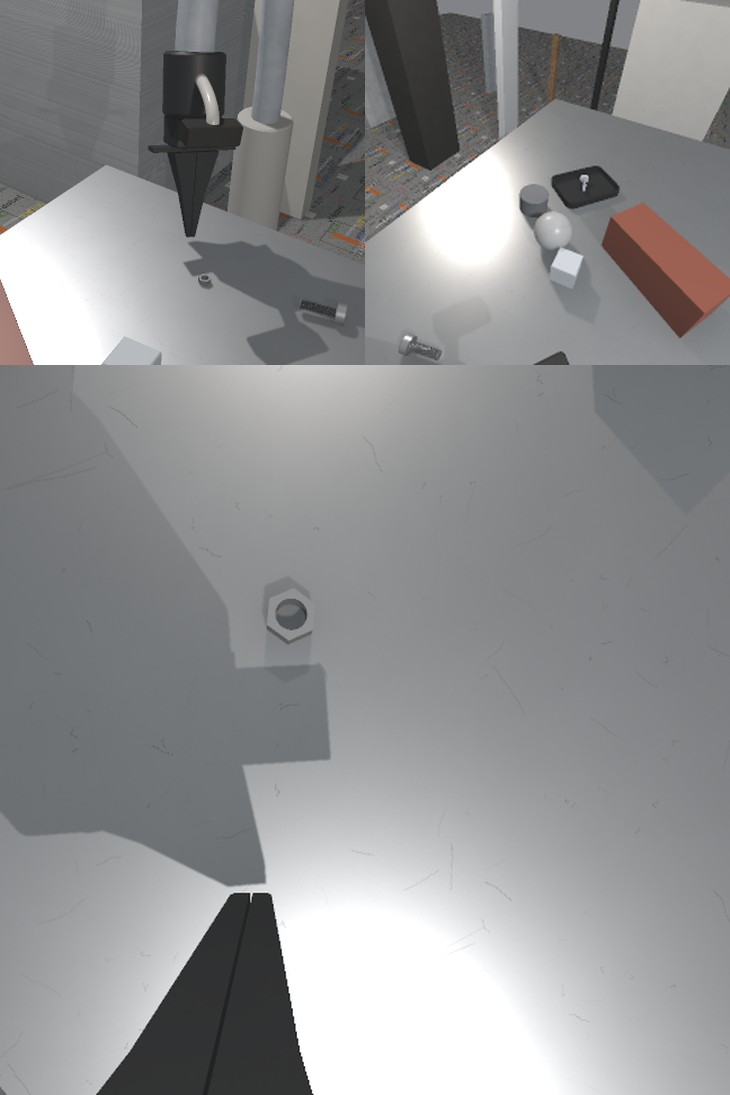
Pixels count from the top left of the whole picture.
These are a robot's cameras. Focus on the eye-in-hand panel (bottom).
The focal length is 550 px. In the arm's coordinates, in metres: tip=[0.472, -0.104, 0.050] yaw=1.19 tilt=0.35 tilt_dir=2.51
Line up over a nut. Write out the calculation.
Nut: pixel (294, 600)
Where the gripper would land: (252, 893)
Error right in the image ~ 0.011 m
Error up in the image ~ 0.083 m
Image right, in the arm's axes = (cos(yaw), sin(yaw)) = (cos(1.19), sin(1.19)) = (0.372, 0.928)
Image up, in the arm's axes = (-sin(yaw), cos(yaw)) = (-0.928, 0.372)
Move = error right * image right + error up * image up = 0.011 * (0.372, 0.928) + 0.083 * (-0.928, 0.372) = (-0.073, 0.041) m
Target = tip + move = (0.472, -0.104) + (-0.073, 0.041) = (0.399, -0.063) m
Length of the move = sqrt((-0.073)**2 + 0.041**2) = 0.084 m
Lined up already (within 0.02 m)? 0.084 >= 0.02, so no
